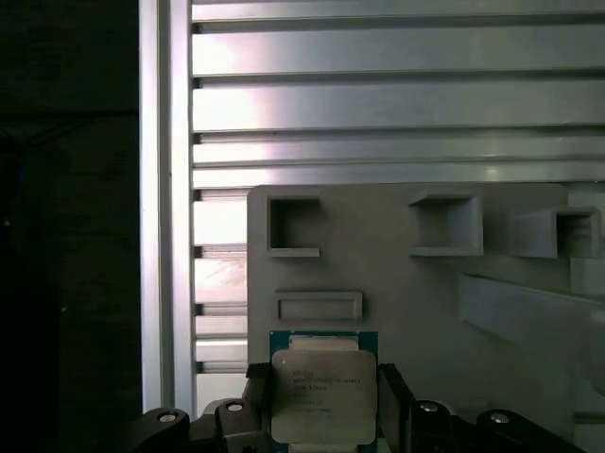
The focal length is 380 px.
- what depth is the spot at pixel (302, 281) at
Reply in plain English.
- 9.9 in from the camera.
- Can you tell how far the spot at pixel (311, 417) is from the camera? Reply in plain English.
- Close to 5.9 in.
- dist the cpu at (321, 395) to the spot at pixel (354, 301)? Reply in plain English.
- Close to 3.8 in.
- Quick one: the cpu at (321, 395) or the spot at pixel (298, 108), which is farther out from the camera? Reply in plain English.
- The spot at pixel (298, 108) is deeper.
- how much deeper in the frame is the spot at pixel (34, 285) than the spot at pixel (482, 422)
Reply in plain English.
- The spot at pixel (34, 285) is 38.9 in farther back.
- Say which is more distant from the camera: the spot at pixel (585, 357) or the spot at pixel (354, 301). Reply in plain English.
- It's the spot at pixel (354, 301).
